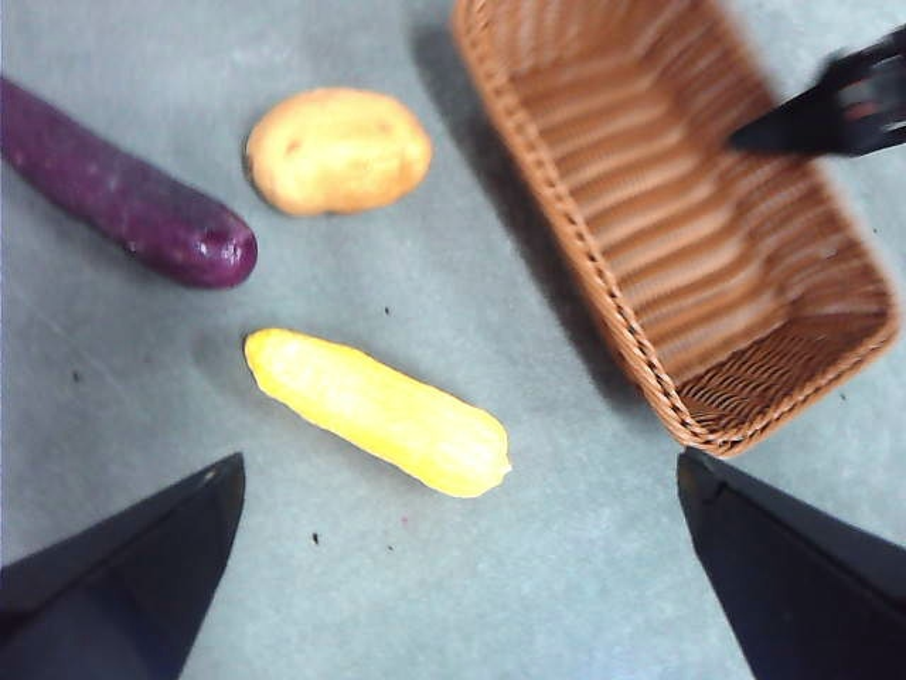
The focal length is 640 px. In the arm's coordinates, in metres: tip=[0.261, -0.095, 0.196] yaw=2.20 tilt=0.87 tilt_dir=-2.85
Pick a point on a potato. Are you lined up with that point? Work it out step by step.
Potato: pixel (334, 149)
Spot straight below the gripper: (311, 568)
Offset right in the image ≈ -0.018 m, ignoring height (the point only appears right of the landing spot because of the viewpoint)
Offset up in the image ≈ 0.184 m
Image right, in the arm's axes = (cos(yaw), sin(yaw)) = (cos(2.20), sin(2.20)) = (-0.589, 0.808)
Image up, in the arm's axes = (-sin(yaw), cos(yaw)) = (-0.808, -0.589)
Move = offset right · image right + offset up · image up = -0.018 · (-0.589, 0.808) + 0.184 · (-0.808, -0.589) = (-0.138, -0.123) m
Goal = tip + move = (0.261, -0.095) + (-0.138, -0.123) = (0.123, -0.218) m
Distance to move = √((-0.138)² + (-0.123)²) = 0.185 m
Lined up (within 0.02 m)? 0.185 ≥ 0.02, so no
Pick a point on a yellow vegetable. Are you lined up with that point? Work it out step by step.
Yellow vegetable: pixel (442, 439)
Spot straight below the gripper: (311, 568)
Offset right in the image ≈ 0.045 m
Offset up in the image ≈ 0.051 m
Image right, in the arm's axes = (cos(yaw), sin(yaw)) = (cos(2.20), sin(2.20)) = (-0.589, 0.808)
Image up, in the arm's axes = (-sin(yaw), cos(yaw)) = (-0.808, -0.589)
Move = offset right · image right + offset up · image up = 0.045 · (-0.589, 0.808) + 0.051 · (-0.808, -0.589) = (-0.068, 0.006) m
Goal = tip + move = (0.261, -0.095) + (-0.068, 0.006) = (0.193, -0.089) m
Distance to move = √((-0.068)² + 0.006²) = 0.068 m
Lined up (within 0.02 m)? 0.068 ≥ 0.02, so no
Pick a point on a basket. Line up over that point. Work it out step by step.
Basket: pixel (738, 293)
Spot straight below the gripper: (311, 568)
Offset right in the image ≈ 0.266 m
Offset up in the image ≈ 0.185 m
Image right, in the arm's axes = (cos(yaw), sin(yaw)) = (cos(2.20), sin(2.20)) = (-0.589, 0.808)
Image up, in the arm's axes = (-sin(yaw), cos(yaw)) = (-0.808, -0.589)
Move = offset right · image right + offset up · image up = 0.266 · (-0.589, 0.808) + 0.185 · (-0.808, -0.589) = (-0.306, 0.106) m
Goal = tip + move = (0.261, -0.095) + (-0.306, 0.106) = (-0.045, 0.011) m
Distance to move = √((-0.306)² + 0.106²) = 0.324 m
Lined up to begin with (within 0.02 m)? 0.324 ≥ 0.02, so no
